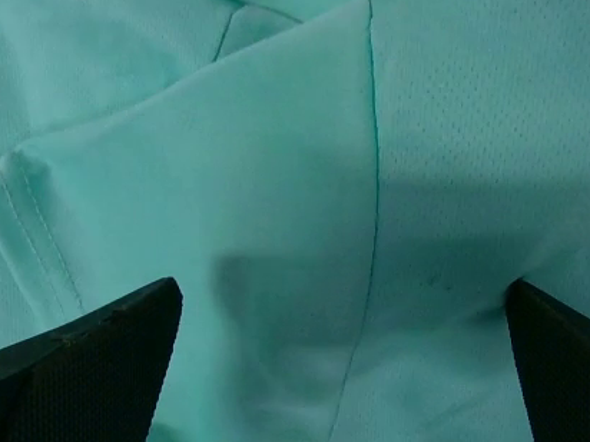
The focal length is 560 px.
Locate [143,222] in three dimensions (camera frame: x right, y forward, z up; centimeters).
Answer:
(-4.5, 17.5, 0.0)

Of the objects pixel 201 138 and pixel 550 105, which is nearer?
pixel 550 105

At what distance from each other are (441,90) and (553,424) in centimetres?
7.7

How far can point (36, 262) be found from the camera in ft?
0.63

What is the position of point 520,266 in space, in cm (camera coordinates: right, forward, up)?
(5.7, 13.6, -1.2)

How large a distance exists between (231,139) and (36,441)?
0.09 metres

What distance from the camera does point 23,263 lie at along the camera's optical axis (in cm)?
19.2

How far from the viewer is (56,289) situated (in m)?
0.19

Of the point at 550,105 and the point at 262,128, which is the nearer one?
the point at 550,105

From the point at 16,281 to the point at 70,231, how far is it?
2.7cm

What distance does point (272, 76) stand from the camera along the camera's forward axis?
14.8 centimetres

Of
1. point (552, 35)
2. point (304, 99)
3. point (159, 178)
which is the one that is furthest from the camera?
point (159, 178)

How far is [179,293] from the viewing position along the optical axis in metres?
0.15

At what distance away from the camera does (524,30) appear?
4.74 inches

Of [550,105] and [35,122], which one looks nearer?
[550,105]

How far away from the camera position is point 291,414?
0.552 ft

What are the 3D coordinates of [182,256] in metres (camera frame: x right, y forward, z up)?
(-0.032, 0.170, -0.010)

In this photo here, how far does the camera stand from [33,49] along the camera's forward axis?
0.587ft

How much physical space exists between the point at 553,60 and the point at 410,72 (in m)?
0.03

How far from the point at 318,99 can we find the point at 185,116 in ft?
0.14

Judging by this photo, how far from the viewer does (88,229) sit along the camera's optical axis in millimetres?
184

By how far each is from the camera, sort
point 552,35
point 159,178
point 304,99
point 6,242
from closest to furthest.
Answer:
point 552,35 < point 304,99 < point 159,178 < point 6,242
